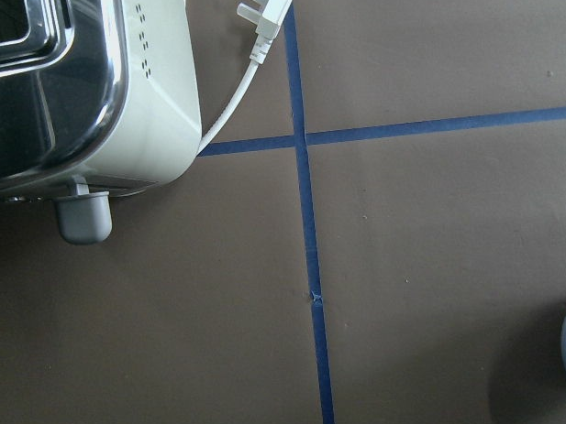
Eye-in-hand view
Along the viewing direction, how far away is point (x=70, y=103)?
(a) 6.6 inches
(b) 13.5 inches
a
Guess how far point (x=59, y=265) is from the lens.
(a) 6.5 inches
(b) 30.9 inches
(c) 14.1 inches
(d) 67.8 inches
c
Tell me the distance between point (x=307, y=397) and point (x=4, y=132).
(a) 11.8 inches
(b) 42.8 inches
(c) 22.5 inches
a
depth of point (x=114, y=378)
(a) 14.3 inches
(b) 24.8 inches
a
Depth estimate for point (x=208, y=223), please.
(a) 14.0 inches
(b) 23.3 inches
a
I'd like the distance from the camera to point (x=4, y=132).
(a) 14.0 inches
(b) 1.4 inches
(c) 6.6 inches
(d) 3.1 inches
c
